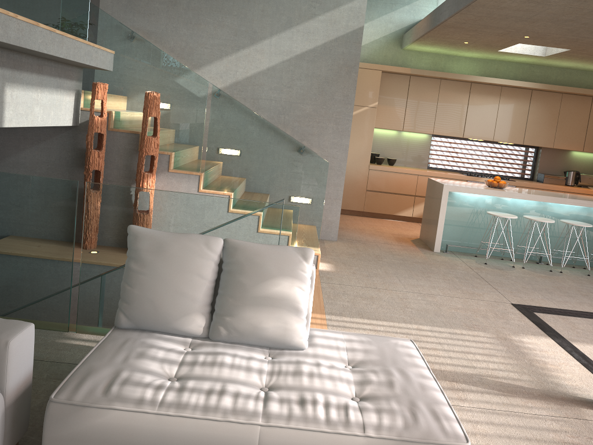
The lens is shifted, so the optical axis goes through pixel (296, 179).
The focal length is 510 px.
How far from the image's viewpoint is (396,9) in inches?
353

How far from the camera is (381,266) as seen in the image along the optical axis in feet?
18.8

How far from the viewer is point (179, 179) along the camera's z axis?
5.21 meters

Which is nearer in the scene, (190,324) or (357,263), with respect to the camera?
(190,324)

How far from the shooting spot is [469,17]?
6.12 meters

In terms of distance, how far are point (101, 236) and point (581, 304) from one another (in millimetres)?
4612

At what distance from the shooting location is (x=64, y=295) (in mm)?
3240

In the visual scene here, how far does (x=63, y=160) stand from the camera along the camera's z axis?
519cm

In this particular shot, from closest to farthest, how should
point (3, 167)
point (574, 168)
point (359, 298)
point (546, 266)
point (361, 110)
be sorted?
point (359, 298) → point (3, 167) → point (546, 266) → point (361, 110) → point (574, 168)

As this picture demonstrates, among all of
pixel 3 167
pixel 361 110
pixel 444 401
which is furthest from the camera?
pixel 361 110

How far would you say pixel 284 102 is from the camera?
6.52 m

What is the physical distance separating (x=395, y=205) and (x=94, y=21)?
5.56 metres

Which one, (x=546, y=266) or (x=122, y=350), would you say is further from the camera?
(x=546, y=266)

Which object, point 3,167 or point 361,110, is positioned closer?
point 3,167

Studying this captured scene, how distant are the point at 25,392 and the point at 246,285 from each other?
1.01 m

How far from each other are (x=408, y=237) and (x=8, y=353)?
6.18m

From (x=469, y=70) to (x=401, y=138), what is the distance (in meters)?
1.68

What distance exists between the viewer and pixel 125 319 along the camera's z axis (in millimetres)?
2486

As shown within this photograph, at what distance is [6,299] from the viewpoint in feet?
10.6

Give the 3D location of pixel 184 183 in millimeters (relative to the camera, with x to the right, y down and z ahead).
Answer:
(-1140, 39, 5208)

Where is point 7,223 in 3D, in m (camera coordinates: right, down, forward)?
(-1.80, 0.27, 3.19)

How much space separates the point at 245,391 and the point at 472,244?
18.0 ft

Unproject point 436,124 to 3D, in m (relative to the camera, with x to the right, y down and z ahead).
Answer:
(2.40, -0.95, 8.80)
